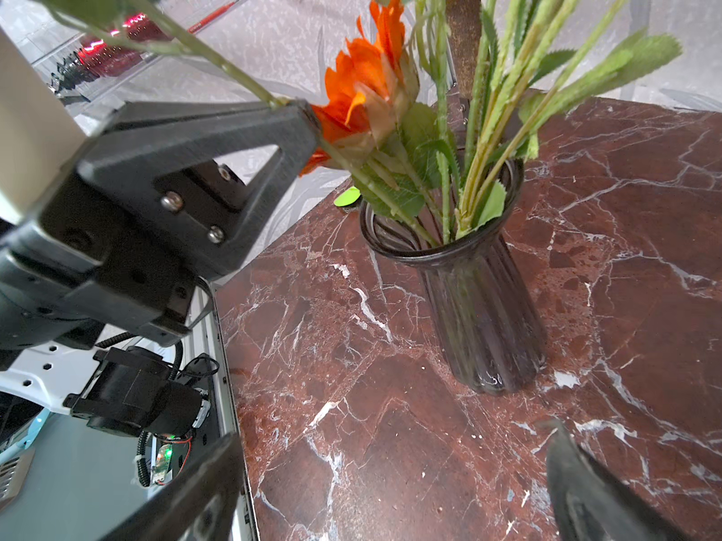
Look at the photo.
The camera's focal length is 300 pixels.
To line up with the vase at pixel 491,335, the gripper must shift right.
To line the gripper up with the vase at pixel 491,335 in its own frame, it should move 7.2 centimetres right and 5.2 centimetres down.
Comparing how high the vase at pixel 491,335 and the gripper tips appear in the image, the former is higher.
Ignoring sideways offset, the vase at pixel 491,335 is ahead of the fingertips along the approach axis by 12.1 centimetres.
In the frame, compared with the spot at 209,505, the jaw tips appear higher.
